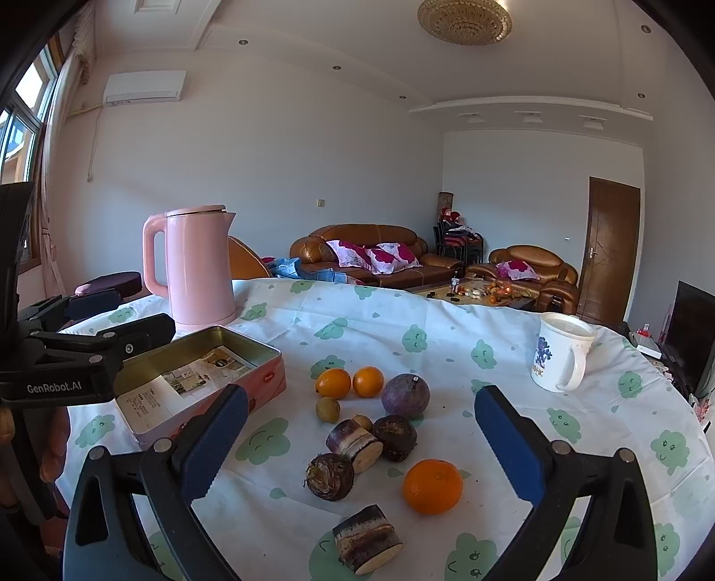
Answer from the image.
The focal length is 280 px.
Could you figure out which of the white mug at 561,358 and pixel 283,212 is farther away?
pixel 283,212
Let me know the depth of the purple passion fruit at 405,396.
about 26.4 cm
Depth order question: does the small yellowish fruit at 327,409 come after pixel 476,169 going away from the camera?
no
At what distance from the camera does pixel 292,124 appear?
about 243.0 cm
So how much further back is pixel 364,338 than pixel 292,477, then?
about 26.2 cm
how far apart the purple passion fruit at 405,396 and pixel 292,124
about 310.6 cm
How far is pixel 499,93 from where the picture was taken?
about 243.5 cm
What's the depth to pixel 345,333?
about 47.0 cm
